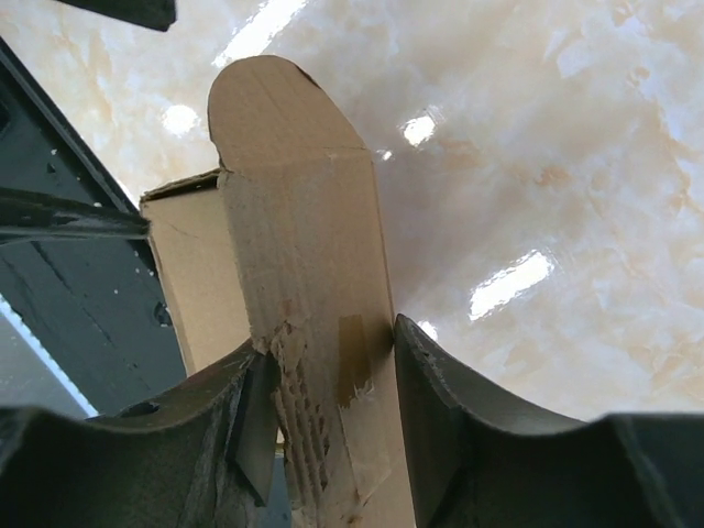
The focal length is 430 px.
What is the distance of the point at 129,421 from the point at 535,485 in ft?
0.186

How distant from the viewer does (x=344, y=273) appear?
0.125 metres

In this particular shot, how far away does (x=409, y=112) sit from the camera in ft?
0.741

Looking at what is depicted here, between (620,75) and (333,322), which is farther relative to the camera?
(620,75)

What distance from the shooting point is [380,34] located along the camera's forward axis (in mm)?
219

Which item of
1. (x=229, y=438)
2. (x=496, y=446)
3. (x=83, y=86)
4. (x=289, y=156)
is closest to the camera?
(x=496, y=446)

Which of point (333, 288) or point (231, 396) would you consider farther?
point (333, 288)

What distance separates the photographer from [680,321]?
0.733 ft

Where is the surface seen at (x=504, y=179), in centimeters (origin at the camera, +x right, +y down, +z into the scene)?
(8.0, -4.6, 22.4)

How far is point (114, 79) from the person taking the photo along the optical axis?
257 mm

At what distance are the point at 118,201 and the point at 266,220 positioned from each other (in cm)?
21.8

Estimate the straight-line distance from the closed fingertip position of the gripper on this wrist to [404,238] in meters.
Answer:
0.107

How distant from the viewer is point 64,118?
271mm

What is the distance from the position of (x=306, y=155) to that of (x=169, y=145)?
0.181m

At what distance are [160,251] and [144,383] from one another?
0.185 meters

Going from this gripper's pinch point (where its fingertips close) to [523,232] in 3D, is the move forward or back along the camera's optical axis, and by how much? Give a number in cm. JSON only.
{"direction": "forward", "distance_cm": 8.0}

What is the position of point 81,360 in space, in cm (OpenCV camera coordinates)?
(-19.6, 6.7, 31.0)

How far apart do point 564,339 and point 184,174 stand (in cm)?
24.3

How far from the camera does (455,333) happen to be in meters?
0.252

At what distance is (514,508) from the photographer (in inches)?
2.12

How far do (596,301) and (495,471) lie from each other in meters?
0.210

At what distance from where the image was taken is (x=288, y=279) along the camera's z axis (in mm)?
111

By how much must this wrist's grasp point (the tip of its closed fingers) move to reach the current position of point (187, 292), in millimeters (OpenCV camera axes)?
(-57, -11, 10)

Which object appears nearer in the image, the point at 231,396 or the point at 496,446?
the point at 496,446

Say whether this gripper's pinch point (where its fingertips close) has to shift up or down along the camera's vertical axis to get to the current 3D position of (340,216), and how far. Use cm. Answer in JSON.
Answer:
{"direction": "up", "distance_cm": 3.5}

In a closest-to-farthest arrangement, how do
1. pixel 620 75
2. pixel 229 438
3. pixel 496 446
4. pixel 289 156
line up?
pixel 496 446 < pixel 229 438 < pixel 289 156 < pixel 620 75

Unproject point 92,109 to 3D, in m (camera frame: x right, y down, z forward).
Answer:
(-0.161, -0.098, 0.265)
